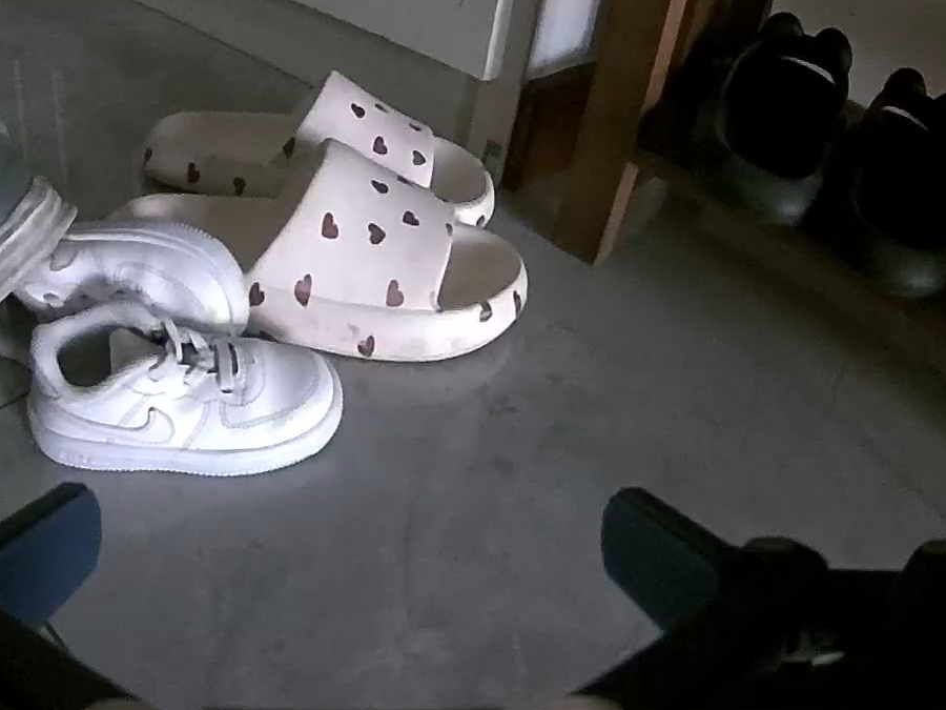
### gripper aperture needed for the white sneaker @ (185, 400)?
6.3 centimetres

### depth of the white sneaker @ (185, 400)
32.2 centimetres

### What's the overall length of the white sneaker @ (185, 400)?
13.7 centimetres

